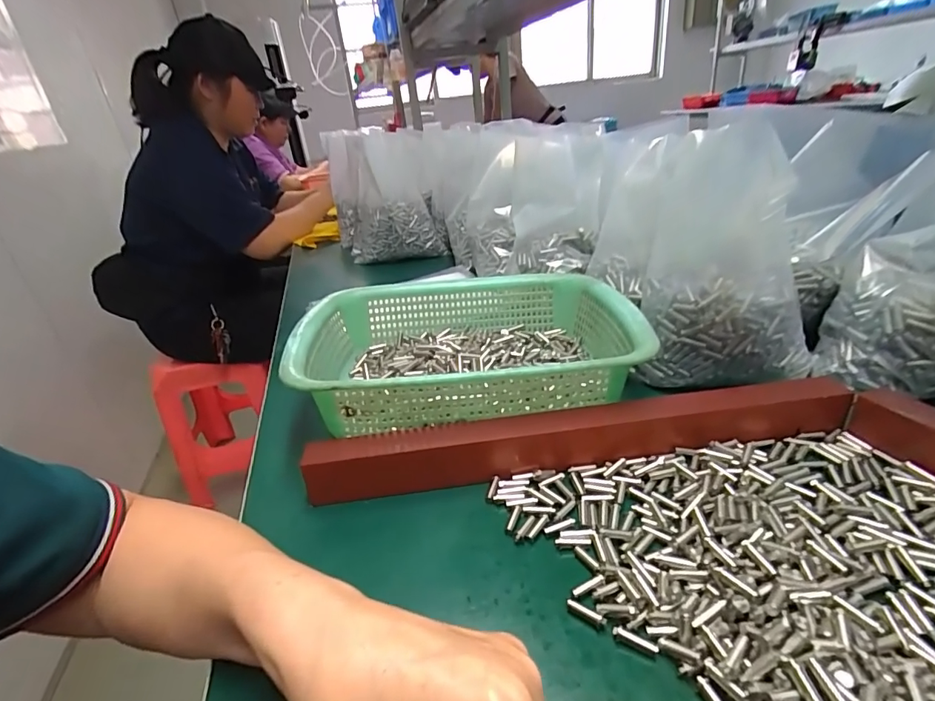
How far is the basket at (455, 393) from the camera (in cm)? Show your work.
Opposite edges: (278, 375), (651, 326)
Physical size ≈ 35.5 cm
Size in pixels = √((651 − 278)² + (375 − 326)²) = 376 px
Focal length ≈ 460 px
Depth = focal length × physical size / size in pixels = 460 × 35.5 / 376 = 43.4 cm
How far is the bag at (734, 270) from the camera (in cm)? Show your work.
Opposite edges: (727, 125), (725, 386)
Physical size ≈ 22.3 cm
Size in pixels = √((727 − 725)² + (386 − 125)²) = 261 px
Depth = focal length × physical size / size in pixels = 460 × 22.3 / 261 = 39.3 cm
